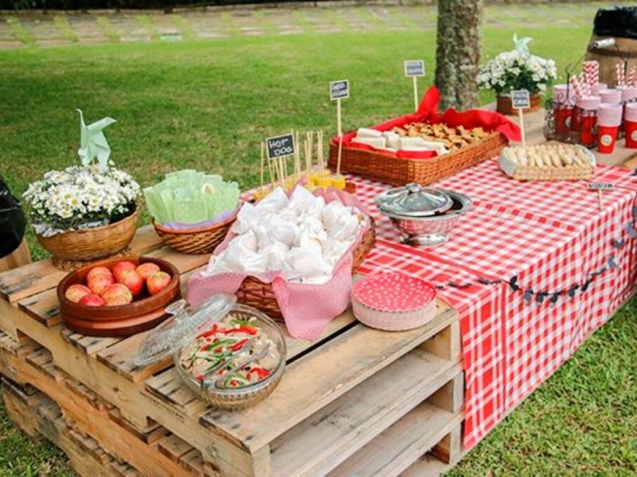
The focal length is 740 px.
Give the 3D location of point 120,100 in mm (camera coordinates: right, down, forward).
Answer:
(-2428, -1699, 9165)

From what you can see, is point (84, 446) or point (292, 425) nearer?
point (292, 425)

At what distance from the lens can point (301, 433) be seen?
2.34m

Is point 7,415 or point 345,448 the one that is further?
point 7,415

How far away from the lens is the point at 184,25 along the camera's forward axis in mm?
15622

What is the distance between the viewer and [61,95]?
9.34m

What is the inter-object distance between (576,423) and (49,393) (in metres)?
2.13

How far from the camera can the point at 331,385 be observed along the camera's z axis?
221 centimetres

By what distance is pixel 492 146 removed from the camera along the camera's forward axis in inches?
166

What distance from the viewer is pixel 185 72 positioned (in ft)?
35.8

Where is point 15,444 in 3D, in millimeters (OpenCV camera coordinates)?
(-1256, 856, 3104)

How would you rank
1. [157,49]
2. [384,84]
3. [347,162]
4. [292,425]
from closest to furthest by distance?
[292,425] < [347,162] < [384,84] < [157,49]

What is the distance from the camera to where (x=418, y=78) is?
10323 mm

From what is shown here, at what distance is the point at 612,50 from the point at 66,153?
4.78m

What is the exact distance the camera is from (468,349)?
8.83 feet

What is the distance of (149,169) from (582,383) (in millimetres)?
4314

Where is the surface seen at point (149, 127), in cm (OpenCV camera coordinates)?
(-178, -117, 787)

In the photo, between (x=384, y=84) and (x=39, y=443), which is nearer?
(x=39, y=443)

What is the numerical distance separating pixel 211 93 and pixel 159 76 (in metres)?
1.52

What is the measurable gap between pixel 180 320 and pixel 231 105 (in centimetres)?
672

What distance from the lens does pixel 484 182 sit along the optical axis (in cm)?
388

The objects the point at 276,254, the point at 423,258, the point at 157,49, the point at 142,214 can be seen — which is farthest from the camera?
the point at 157,49

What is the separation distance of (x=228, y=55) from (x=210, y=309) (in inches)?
419
